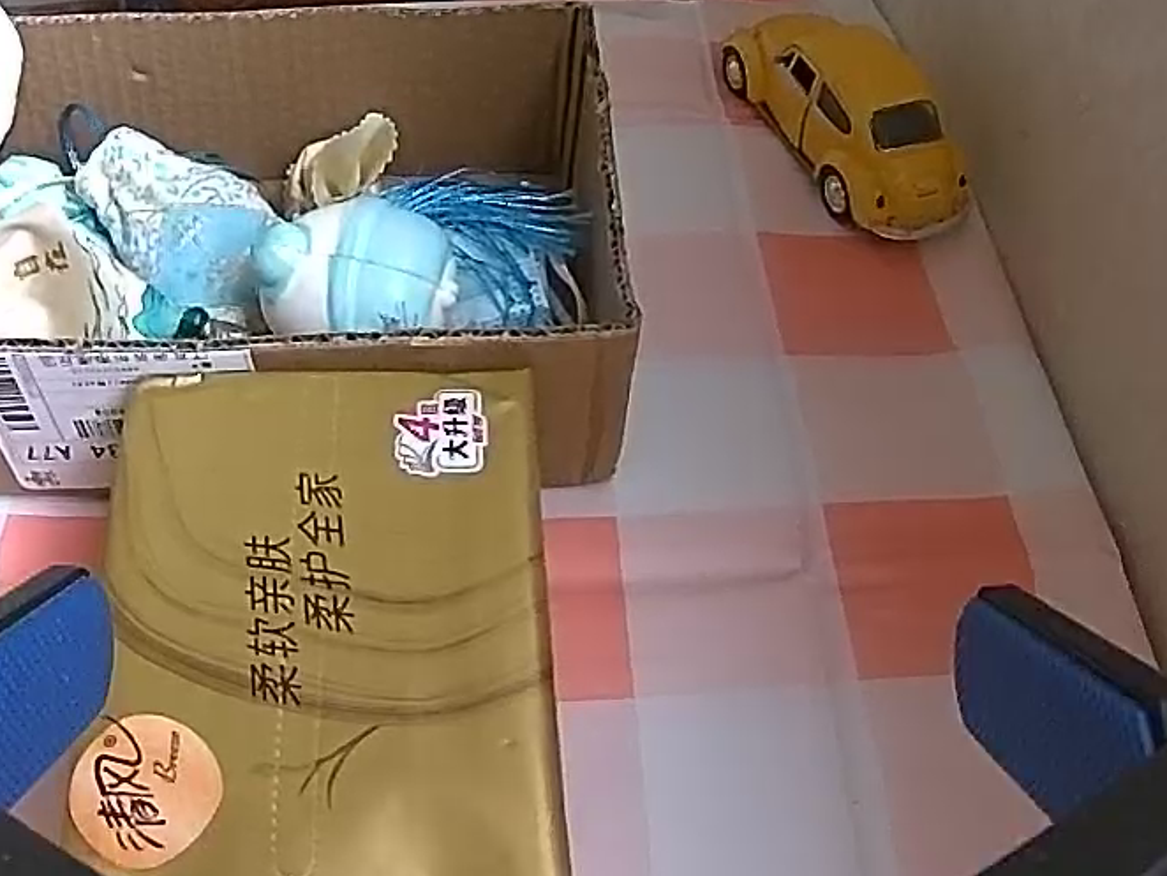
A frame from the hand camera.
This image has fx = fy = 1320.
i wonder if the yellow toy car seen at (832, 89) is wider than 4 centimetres Yes
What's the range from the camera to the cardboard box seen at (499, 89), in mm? I'd say 411 millimetres.
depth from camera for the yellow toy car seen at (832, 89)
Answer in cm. 42.7 centimetres.
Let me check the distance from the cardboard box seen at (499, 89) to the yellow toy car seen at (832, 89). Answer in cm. About 11.2 centimetres.
